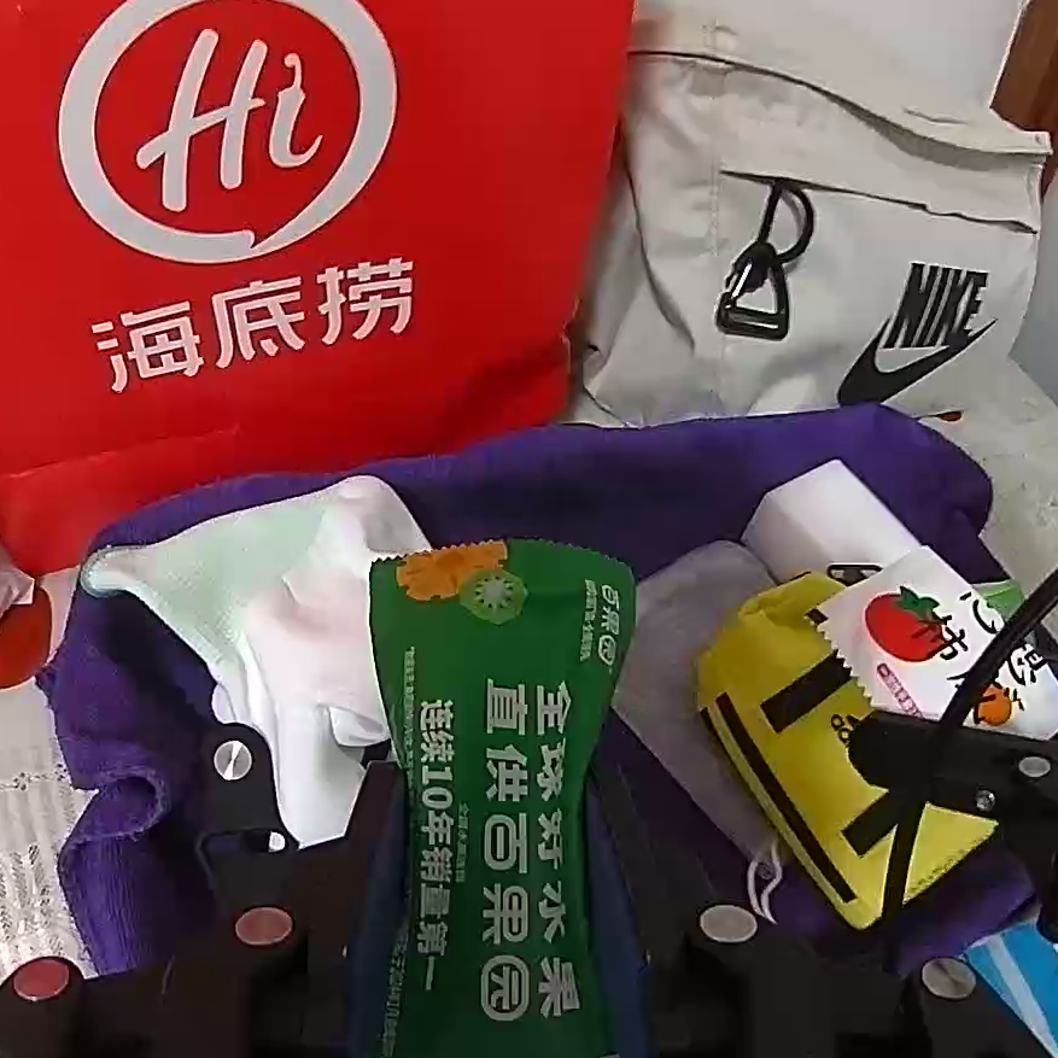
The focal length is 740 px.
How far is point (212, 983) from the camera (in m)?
0.068
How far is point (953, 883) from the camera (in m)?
0.189
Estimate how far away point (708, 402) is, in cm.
28.6
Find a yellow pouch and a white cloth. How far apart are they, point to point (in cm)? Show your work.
Yellow pouch: pixel (781, 703), depth: about 21.4 cm
White cloth: pixel (264, 589), depth: about 19.8 cm
Gap across the image: about 15.6 cm
Depth gap = 21.4 - 19.8 = 1.6 cm
Total distance = sqrt(gap across the image^2 + depth gap^2) = sqrt(15.6^2 + 1.6^2) = 15.7 cm
